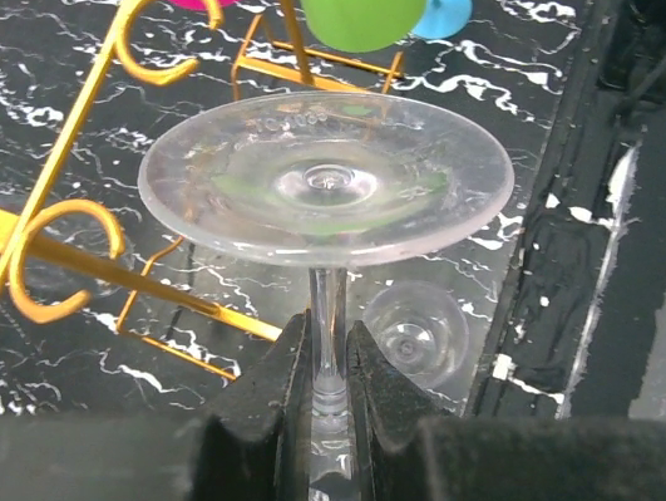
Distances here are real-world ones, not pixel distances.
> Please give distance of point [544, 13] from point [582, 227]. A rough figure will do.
around 23 cm
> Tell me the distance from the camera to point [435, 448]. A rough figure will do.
around 4 cm
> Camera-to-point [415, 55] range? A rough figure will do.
around 51 cm
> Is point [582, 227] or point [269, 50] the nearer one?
point [582, 227]
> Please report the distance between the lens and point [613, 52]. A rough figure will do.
around 48 cm
